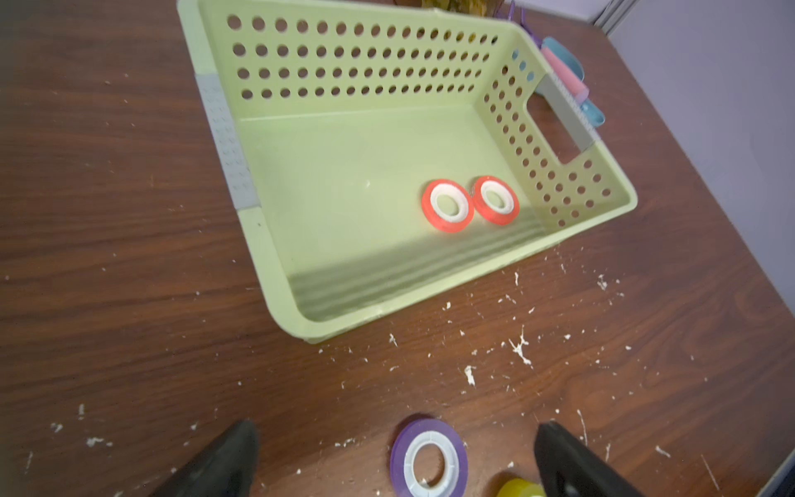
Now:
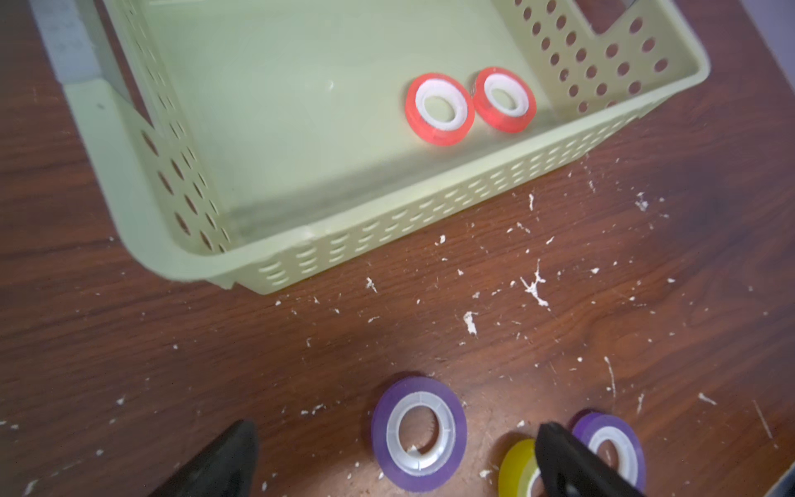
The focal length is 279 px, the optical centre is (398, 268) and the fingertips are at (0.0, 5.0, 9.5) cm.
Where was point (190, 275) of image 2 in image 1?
[308, 335]
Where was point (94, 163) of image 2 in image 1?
[255, 264]
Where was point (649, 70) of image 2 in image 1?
[598, 194]
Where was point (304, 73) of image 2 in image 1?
[347, 173]
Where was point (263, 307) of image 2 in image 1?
[309, 353]
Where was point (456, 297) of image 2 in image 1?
[458, 353]
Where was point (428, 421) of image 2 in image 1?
[436, 458]
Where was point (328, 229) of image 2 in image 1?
[391, 307]
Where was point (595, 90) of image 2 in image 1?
[562, 200]
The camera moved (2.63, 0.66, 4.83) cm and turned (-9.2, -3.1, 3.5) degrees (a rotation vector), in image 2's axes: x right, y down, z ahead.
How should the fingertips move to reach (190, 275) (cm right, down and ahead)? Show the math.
Match in image 1: (308, 335)
Lens distortion: small
Corrected for the turn = (308, 335) rotated by (9.2, 3.1, -3.5) degrees = (329, 293)
Parallax in x = 329 - 190 = 139 px
Pixels from centre = 329 - 398 = -69 px
Depth = (focal length · move right - pixels from centre · move ahead) / parallax = (279 · 2.63 - (-69) · 4.83) / 139 = (733.77 - (-333.27)) / 139 = 1067.04 / 139 = 7.7 cm
Right of the camera = (x - centre x) · depth / focal length = (190 - 398) · 7.7 / 279 = -5.7 cm
Down from the camera = (y - centre y) · depth / focal length = (275 - 268) · 7.7 / 279 = 0.2 cm
From the fingertips = (right, down, depth) - fingertips = (-5.7, 0.2, 7.7) - (0.0, 5.0, 9.5) = (-5.7, -4.8, -1.8) cm
Is that point where the fingertips would close? no
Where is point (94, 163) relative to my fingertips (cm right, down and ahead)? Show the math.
Match in image 1: (255, 264)
Lens distortion: small
Corrected for the turn = (255, 264) rotated by (9.2, 3.1, -3.5) degrees = (271, 228)
Parallax in x = 271 - 94 = 177 px
Pixels from centre = 271 - 398 = -127 px
Depth = (focal length · move right - pixels from centre · move ahead) / parallax = (279 · 2.63 - (-127) · 4.83) / 177 = (733.77 - (-613.41)) / 177 = 1347.18 / 177 = 7.6 cm
Right of the camera ≈ -8.3 cm
Down from the camera ≈ -2.7 cm
From the fingertips = (right, down, depth) - fingertips = (-8.3, -2.7, 7.6) - (0.0, 5.0, 9.5) = (-8.3, -7.7, -1.9) cm
Is that point where the fingertips would close? no
